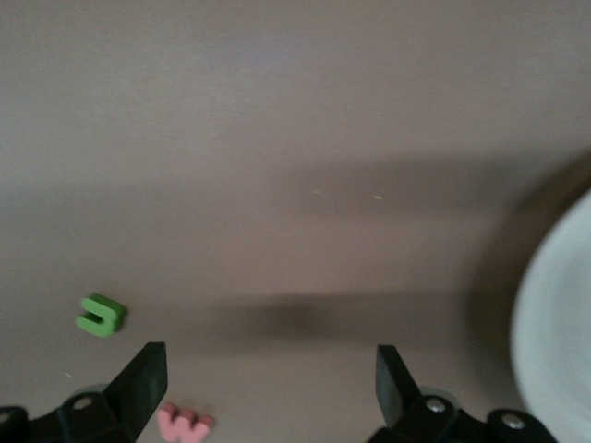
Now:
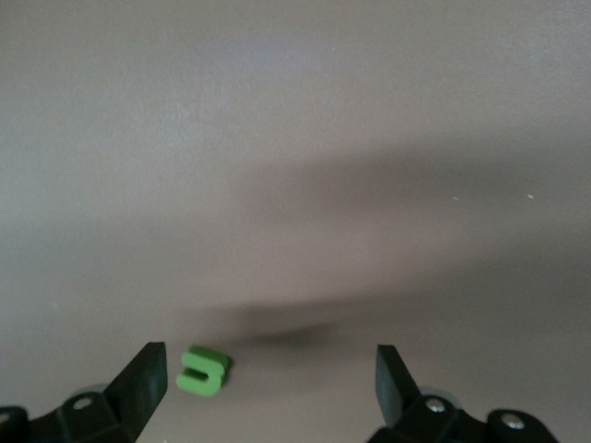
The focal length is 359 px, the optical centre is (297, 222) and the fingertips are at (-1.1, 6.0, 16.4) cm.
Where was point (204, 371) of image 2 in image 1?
[100, 315]
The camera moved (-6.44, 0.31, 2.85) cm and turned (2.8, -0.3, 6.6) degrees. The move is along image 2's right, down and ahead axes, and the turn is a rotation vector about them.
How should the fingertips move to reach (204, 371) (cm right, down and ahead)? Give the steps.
Match in image 1: (100, 315)
Lens distortion: small
Corrected for the turn = (100, 315) rotated by (-2.8, 0.3, -6.6) degrees = (113, 356)
Shift in x = 113 - 204 = -91 px
Pixels from centre = 113 - 297 = -184 px
Depth = (focal length * move right - pixels from centre * move ahead) / shift = (359 * (-6.44) - (-184) * 2.85) / (-91) = (-2311.96 - (-524.4)) / (-91) = -1787.56 / (-91) = 19.6 cm
Right of the camera = (x - centre x) * depth / focal length = (204 - 297) * 19.6 / 359 = -5.1 cm
Down from the camera = (y - centre y) * depth / focal length = (371 - 222) * 19.6 / 359 = 8.1 cm
Offset = (right, down, depth) - fingertips = (-5.1, 8.1, 19.6) - (-1.1, 6.0, 16.4) = (-4.0, 2.1, 3.2) cm
Between the fingers? no
